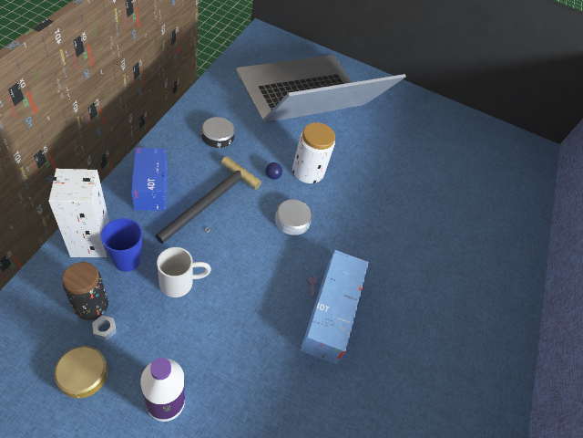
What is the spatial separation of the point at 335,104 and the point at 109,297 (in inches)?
30.54

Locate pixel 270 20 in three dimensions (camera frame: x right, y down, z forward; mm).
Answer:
(-70, -651, 1588)

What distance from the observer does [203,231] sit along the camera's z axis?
43.11 inches

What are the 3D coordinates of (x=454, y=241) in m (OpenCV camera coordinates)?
(0.404, 0.055, 1.202)

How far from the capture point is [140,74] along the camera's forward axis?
152.2cm

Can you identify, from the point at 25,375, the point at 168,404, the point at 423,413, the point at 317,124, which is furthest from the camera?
the point at 317,124

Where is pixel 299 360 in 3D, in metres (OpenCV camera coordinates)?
(0.015, 0.281, 0.960)

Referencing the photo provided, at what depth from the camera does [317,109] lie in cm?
134.9

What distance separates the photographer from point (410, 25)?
1412 millimetres

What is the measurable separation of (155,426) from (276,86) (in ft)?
3.13

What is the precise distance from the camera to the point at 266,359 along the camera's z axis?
950 millimetres

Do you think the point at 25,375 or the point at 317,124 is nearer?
the point at 25,375

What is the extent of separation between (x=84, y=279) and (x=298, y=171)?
56.8 centimetres

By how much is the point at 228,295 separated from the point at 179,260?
4.87 inches

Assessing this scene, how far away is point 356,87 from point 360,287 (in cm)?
52.3

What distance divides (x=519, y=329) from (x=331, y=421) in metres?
0.49

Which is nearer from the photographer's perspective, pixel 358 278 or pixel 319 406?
pixel 319 406

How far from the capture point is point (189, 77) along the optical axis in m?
1.87

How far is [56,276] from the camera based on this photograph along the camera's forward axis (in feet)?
3.20

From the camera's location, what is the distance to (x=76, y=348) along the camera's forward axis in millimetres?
868

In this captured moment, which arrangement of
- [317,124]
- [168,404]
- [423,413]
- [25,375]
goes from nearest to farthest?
[168,404], [25,375], [423,413], [317,124]

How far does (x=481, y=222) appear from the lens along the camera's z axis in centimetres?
125.4

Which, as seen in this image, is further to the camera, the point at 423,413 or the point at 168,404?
the point at 423,413
